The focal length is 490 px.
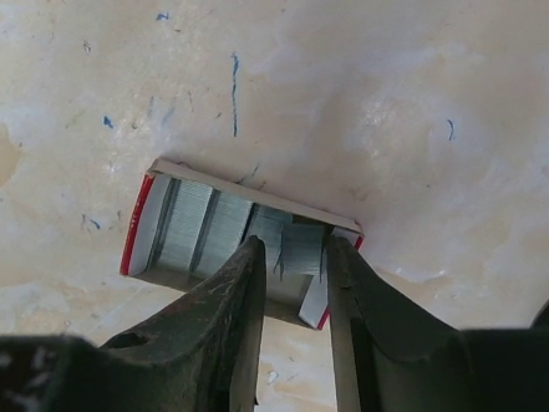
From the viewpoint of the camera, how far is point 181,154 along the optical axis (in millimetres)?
151

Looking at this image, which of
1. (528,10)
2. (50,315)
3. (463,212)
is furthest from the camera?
(50,315)

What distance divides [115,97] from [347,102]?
69 millimetres

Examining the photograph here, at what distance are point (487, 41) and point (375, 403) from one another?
11.3cm

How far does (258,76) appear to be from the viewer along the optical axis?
0.141 meters

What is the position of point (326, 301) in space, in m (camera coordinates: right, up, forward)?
(0.018, -0.032, 0.167)

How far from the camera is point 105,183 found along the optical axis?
15.6 cm

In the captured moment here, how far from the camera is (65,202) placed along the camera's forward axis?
15.9 centimetres

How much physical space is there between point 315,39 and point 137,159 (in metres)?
0.065

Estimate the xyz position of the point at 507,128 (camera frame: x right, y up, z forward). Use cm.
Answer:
(7.2, 2.4, 14.4)

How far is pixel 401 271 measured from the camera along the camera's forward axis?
165 mm

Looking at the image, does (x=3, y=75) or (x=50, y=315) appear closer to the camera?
(x=3, y=75)

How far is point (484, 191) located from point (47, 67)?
0.137 metres

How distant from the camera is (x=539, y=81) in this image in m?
0.138

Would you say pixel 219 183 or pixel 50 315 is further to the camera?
pixel 50 315

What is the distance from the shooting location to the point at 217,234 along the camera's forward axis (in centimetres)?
15.9

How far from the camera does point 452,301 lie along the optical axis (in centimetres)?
16.8

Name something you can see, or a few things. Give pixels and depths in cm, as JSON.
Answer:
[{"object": "open red-edged cardboard tray", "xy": [162, 202], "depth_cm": 15.5}]
